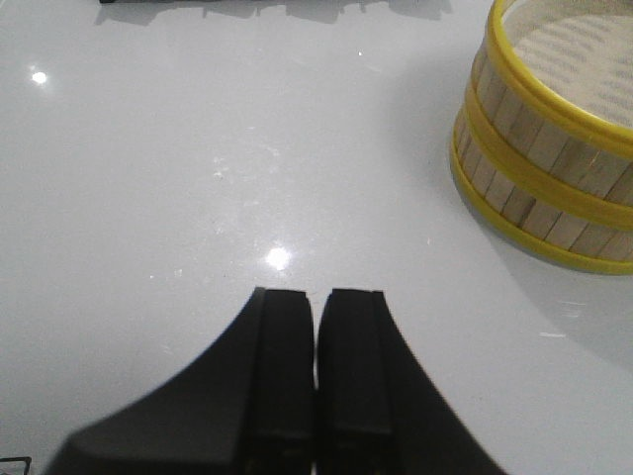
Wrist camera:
Q: How far away does the spot at (134, 28) sit from the point where this was shot?
A: 551 mm
Q: How far away does the spot at (381, 453) sit from the point where this was shot?
A: 72 mm
Q: How far away does the spot at (138, 313) sit from the point where this was shot?
A: 346 mm
Q: How far away does the spot at (317, 142) sit from the point where this was shot?
A: 443 mm
Q: How far away does the spot at (260, 445) sit from the point where this was shot?
A: 73 mm
Q: How far away does the spot at (358, 39) sit from the point where this was shot?
A: 535 mm
Q: Less than 200 mm between the lens and the spot at (445, 84)?
A: No
